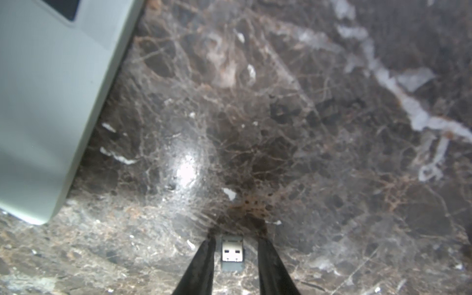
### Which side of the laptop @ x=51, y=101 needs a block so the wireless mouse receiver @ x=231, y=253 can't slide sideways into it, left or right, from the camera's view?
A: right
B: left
A

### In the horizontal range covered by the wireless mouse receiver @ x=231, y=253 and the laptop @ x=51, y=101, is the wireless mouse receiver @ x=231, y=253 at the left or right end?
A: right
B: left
A

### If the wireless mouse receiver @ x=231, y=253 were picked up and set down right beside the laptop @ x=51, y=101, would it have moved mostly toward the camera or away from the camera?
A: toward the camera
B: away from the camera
A

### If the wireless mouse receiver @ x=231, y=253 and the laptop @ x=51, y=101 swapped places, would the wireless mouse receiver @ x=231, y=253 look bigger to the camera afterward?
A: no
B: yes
B

